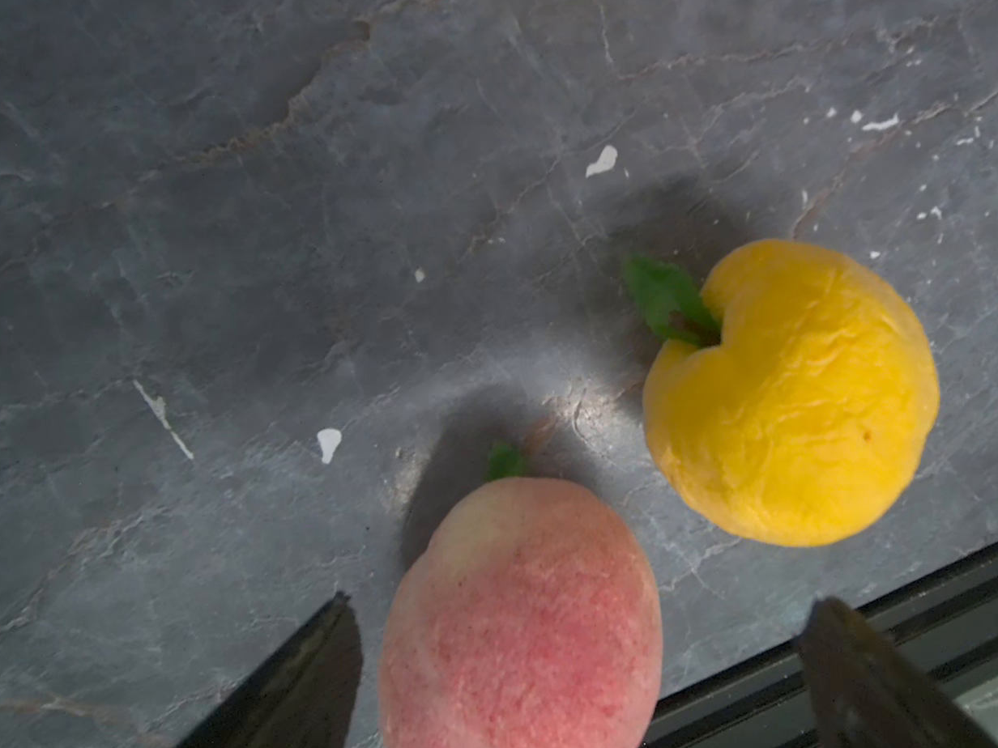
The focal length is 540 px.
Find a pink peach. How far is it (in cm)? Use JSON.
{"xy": [522, 635], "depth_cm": 12.2}
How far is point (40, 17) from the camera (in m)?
0.134
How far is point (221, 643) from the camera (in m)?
0.172
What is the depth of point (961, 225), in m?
0.199
